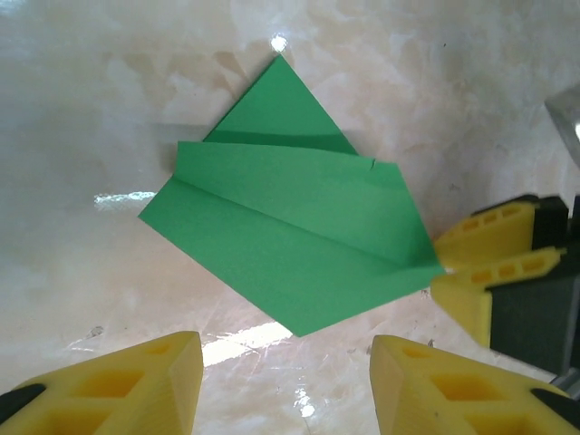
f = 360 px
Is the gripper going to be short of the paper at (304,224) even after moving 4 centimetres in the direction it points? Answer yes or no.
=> Yes
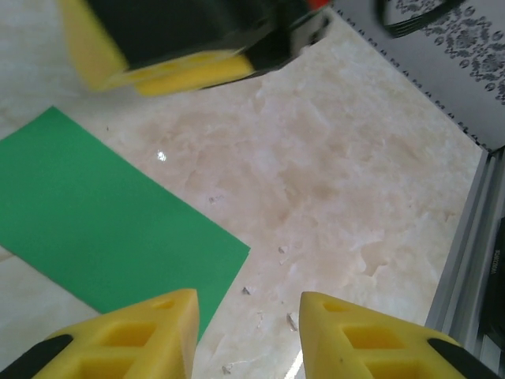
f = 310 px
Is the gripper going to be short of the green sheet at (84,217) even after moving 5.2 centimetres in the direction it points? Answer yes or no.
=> Yes
